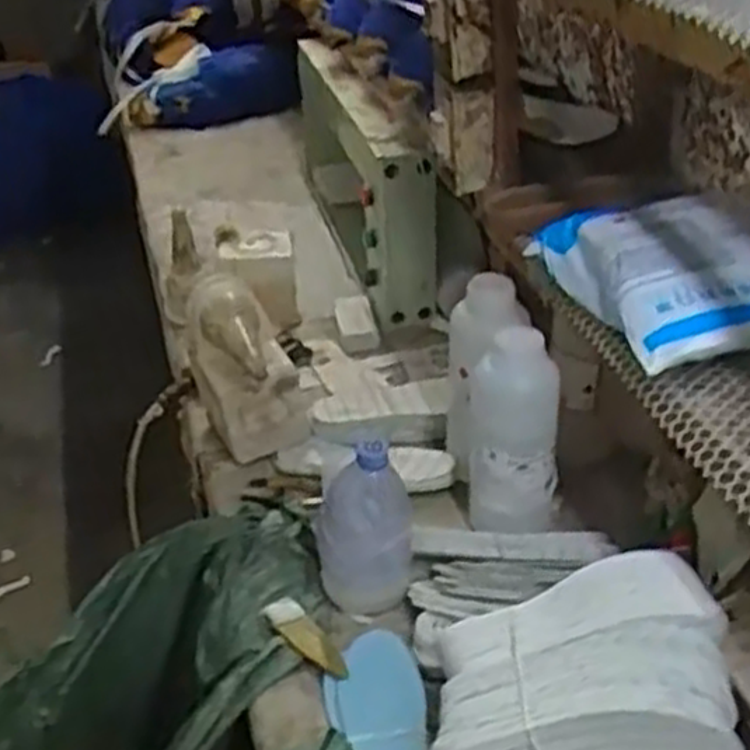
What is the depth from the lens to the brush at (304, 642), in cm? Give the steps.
Edges: (274, 601), (344, 678)
Actual size across the line of sight ≈ 10.2 cm
Apparent size = √((344 - 274)² + (678 - 601)²) = 104 px
Focal length ≈ 1030 px
Distance from the camera = focal length × actual size / apparent size = 1030 × 10.2 / 104 = 101.0 cm
